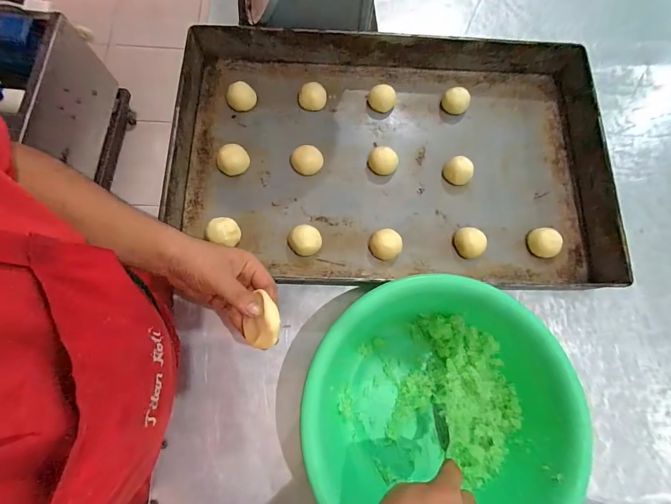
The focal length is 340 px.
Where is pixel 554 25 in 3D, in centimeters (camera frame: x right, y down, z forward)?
(42.0, -43.3, 65.5)

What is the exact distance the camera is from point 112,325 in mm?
292

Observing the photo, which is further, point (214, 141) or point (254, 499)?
point (214, 141)

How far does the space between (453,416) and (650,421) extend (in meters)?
0.288

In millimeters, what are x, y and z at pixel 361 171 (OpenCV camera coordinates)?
(43, -132, 564)

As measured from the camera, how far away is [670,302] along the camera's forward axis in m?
0.525

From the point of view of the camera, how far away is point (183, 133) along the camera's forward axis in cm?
52.5

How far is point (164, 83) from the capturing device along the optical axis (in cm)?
141.6

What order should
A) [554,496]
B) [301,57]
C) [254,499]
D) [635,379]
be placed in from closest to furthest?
[554,496] < [254,499] < [635,379] < [301,57]

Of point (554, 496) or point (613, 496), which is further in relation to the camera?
point (613, 496)

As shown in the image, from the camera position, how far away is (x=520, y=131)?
0.598m

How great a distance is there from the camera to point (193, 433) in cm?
46.3

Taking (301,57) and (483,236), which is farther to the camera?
(301,57)

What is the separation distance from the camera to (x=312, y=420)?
37.1 cm

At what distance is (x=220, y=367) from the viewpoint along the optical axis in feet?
1.591

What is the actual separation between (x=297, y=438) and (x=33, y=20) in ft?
4.428

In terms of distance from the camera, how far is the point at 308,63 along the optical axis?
599 mm

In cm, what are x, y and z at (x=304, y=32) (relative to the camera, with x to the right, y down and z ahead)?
(-5.1, -35.9, 55.8)

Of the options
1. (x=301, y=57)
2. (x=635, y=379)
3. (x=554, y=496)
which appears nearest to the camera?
(x=554, y=496)

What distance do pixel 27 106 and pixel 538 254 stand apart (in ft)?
4.515

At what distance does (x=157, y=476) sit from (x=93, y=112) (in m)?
1.250

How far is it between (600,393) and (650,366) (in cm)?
8.7

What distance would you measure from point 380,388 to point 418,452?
0.308 ft
